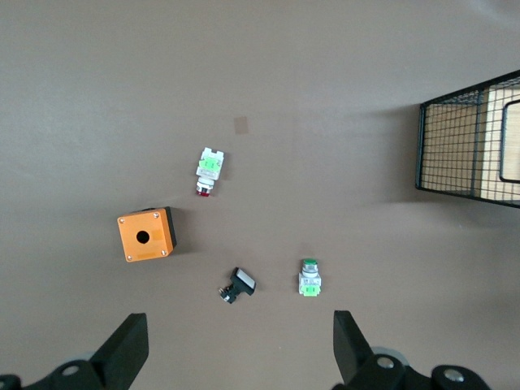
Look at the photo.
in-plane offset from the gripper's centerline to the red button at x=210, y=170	Left 3.2 in; up 3.0 in.
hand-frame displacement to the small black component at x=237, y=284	Left 1.4 in; down 5.1 in; forward 15.5 in.
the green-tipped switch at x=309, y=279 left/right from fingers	Right 3.7 in.
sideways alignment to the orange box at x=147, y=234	Left 7.3 in.
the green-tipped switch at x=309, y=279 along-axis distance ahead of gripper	15.9 in.
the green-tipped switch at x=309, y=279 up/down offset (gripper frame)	Down 4.8 in.
